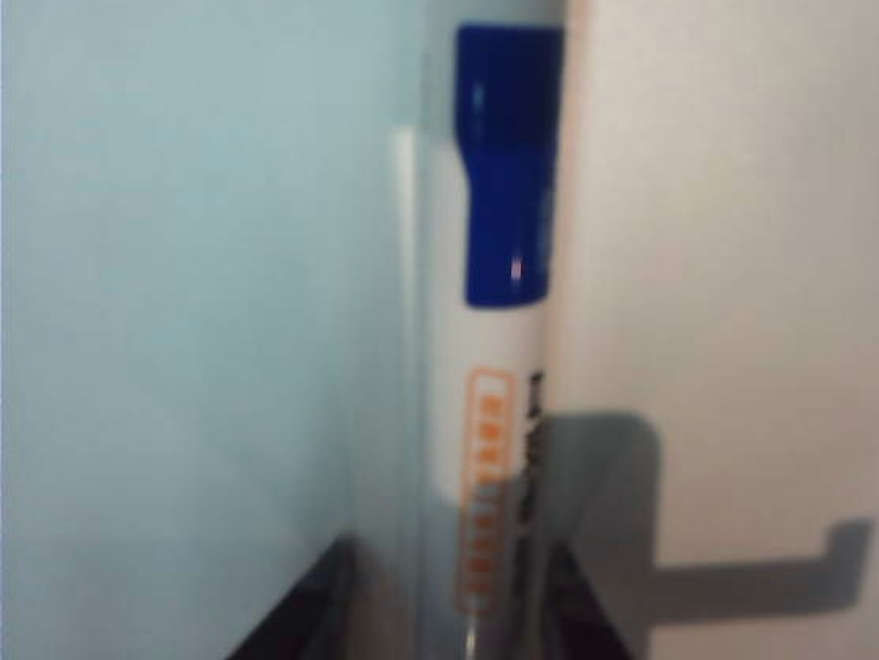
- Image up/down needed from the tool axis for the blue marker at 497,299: Up.
